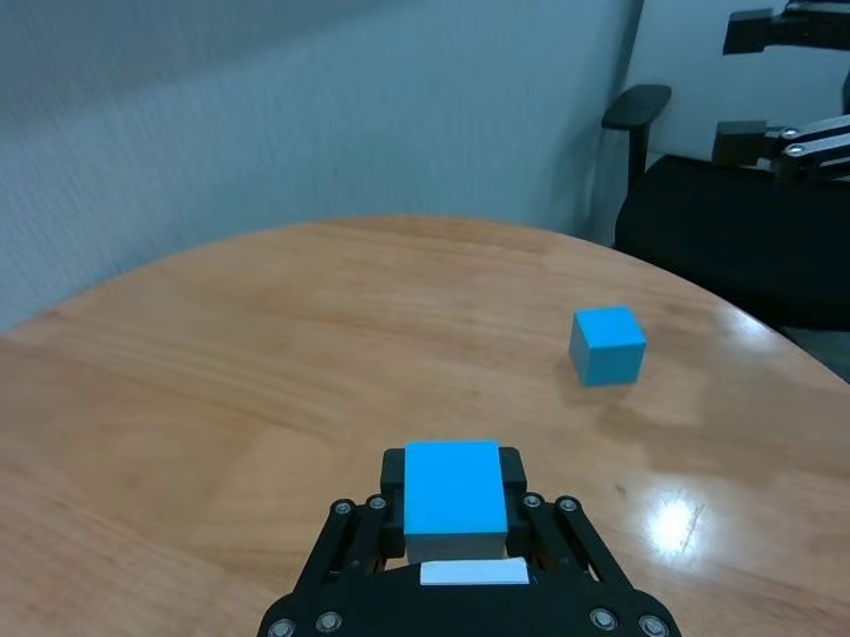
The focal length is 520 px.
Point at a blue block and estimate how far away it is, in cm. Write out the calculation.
Pixel: (606, 339)
Endpoints: (568, 349), (645, 343)
Span in pixels = √((645 − 568)² + (349 − 343)²) = 77 px
Actual span ≈ 4.3 cm
Depth = focal length × actual span ÷ span in pixels = 520 × 4.3 ÷ 77 = 29.0 cm
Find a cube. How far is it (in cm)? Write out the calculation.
Pixel: (456, 518)
Endpoints: (404, 503), (504, 500)
Span in pixels = √((504 − 404)² + (503 − 500)²) = 100 px
Actual span ≈ 2.8 cm
Depth = focal length × actual span ÷ span in pixels = 520 × 2.8 ÷ 100 = 14.6 cm
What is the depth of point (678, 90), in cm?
106.8
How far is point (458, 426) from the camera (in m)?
0.273
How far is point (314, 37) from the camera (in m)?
0.499
